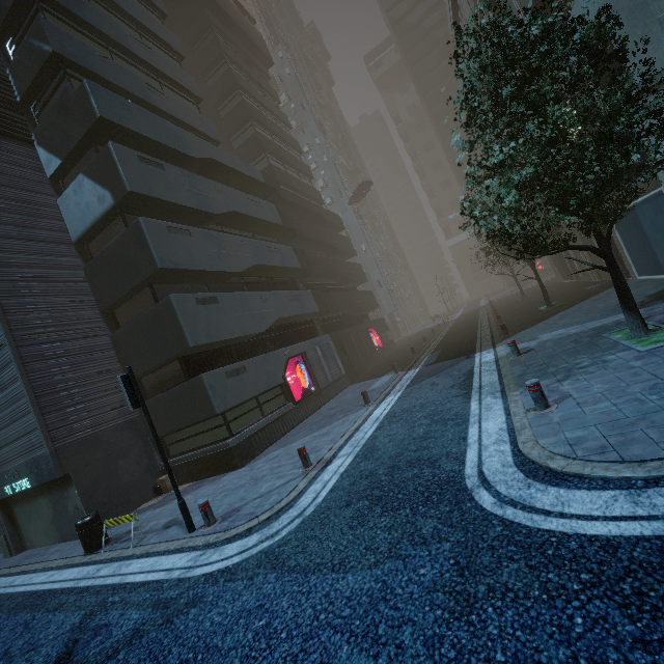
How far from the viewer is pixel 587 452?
14.3 feet

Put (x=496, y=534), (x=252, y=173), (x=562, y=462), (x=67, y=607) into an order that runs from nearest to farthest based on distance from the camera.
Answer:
(x=496, y=534) < (x=562, y=462) < (x=67, y=607) < (x=252, y=173)

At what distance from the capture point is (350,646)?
3.09 m

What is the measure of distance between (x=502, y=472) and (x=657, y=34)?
1376cm

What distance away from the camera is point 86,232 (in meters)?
13.1

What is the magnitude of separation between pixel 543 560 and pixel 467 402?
220 inches

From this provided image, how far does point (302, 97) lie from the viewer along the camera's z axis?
51.0 metres

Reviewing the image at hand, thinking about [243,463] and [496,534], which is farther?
[243,463]

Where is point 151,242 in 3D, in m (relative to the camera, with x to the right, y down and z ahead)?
(-6.38, -3.18, 11.77)

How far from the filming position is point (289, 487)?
766 cm

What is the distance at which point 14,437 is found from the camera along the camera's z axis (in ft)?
37.3

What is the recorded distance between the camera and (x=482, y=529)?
3.86 metres

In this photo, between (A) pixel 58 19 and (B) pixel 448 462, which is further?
(A) pixel 58 19

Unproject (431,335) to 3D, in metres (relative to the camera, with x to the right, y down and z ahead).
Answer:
(9.47, 0.35, 31.72)

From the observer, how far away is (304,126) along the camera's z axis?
169 ft

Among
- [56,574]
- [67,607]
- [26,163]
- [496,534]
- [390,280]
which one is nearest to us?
[496,534]

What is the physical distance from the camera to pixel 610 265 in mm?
7805

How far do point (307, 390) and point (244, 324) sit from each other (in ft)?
15.4

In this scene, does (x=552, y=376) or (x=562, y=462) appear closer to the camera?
(x=562, y=462)

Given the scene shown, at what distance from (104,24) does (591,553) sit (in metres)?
24.4

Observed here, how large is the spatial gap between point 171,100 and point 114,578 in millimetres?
21115

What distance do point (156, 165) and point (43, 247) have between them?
17.3 feet

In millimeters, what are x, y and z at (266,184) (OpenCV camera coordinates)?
(-4273, -9588, 21531)
